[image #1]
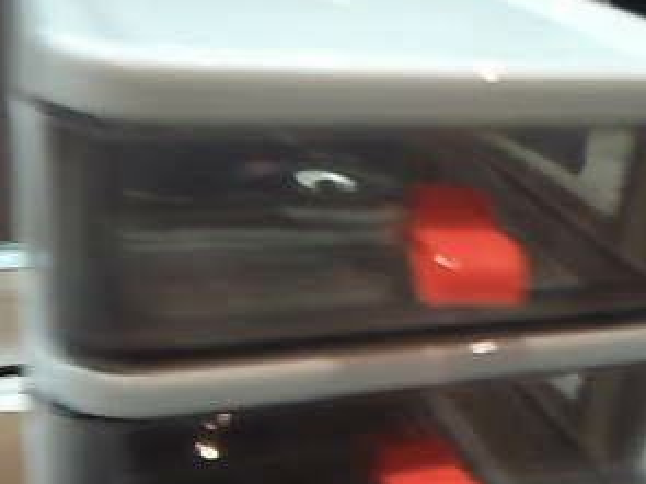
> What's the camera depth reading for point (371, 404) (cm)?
19.6 centimetres
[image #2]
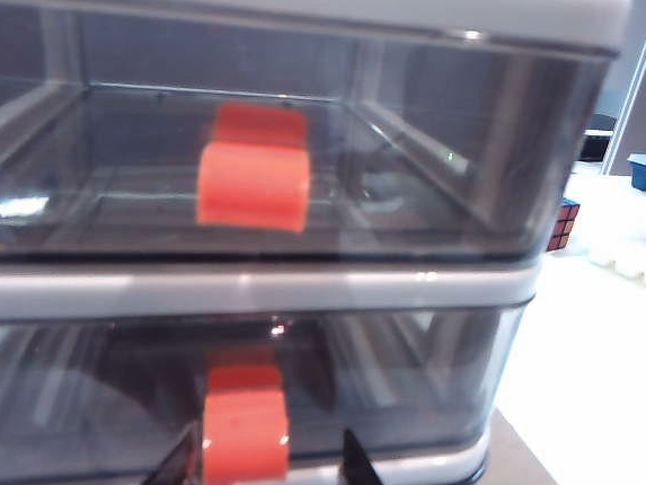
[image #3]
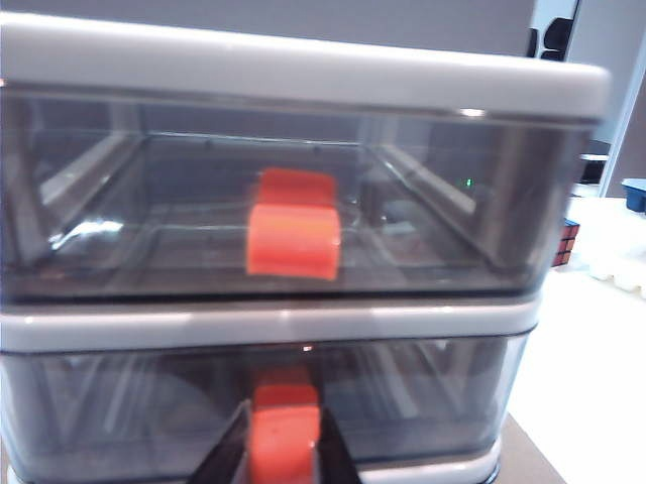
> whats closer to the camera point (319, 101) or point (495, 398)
Point (319, 101)
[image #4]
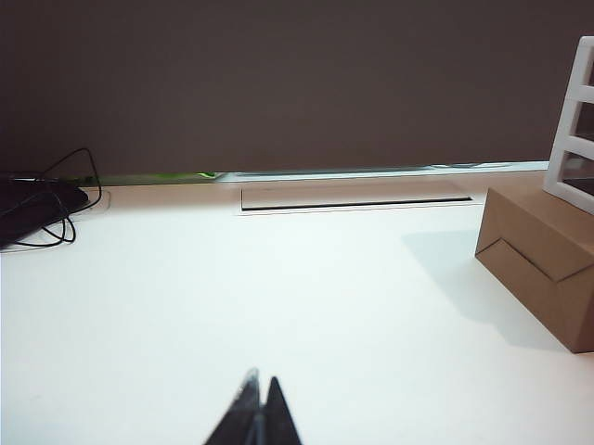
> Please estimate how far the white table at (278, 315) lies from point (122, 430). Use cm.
16.3 centimetres
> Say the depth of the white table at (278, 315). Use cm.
41.0 centimetres
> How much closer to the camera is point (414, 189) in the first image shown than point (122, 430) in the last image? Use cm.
11.4 centimetres
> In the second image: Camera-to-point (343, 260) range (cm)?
10.3 centimetres
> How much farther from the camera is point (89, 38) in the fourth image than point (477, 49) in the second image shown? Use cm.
54.1 centimetres
